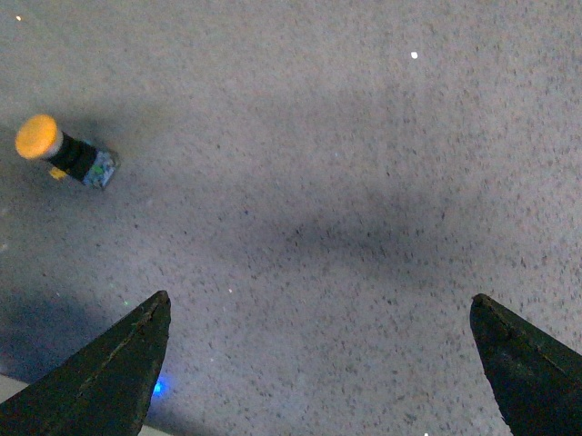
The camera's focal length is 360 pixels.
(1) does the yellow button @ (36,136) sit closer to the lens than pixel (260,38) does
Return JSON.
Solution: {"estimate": true}
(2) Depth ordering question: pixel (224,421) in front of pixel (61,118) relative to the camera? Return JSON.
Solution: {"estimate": true}
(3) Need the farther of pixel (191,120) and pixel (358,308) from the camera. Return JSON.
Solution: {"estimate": "pixel (191,120)"}
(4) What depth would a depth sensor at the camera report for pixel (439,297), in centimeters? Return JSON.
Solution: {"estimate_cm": 23.5}
